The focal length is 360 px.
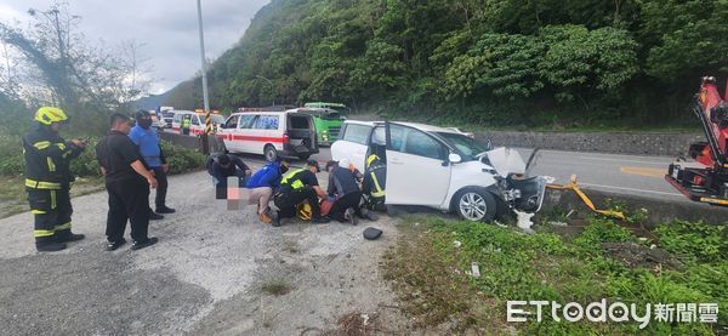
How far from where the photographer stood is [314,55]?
28.3m

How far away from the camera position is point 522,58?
1562 cm

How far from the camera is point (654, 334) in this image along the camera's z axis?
8.41 ft

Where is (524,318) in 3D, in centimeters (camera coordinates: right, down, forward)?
(129, 120, 284)

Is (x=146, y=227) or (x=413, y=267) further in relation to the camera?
(x=146, y=227)

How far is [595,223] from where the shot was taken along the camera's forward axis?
4.80 metres

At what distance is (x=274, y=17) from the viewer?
43969 mm

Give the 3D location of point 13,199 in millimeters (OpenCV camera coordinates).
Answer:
(-7670, 691, 7781)

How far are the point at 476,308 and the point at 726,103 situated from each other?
548cm

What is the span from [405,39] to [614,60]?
1167 centimetres

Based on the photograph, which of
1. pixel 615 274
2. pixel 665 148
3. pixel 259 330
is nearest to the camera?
pixel 259 330

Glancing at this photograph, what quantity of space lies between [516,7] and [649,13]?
557 centimetres

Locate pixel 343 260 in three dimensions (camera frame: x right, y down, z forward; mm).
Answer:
(-233, 1071, 4125)

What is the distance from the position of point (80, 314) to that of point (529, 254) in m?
4.44

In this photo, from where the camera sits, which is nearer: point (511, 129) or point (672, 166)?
point (672, 166)

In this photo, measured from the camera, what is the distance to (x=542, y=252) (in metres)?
3.99

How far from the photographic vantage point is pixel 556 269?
3.53 metres

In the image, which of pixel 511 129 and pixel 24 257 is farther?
pixel 511 129

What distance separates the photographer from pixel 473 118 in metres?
18.9

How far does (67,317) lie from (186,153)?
8274mm

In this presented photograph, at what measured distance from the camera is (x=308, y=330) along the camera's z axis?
2844mm

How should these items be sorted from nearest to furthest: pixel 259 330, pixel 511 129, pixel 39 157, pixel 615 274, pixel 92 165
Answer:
pixel 259 330
pixel 615 274
pixel 39 157
pixel 92 165
pixel 511 129

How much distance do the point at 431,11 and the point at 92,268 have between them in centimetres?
2040
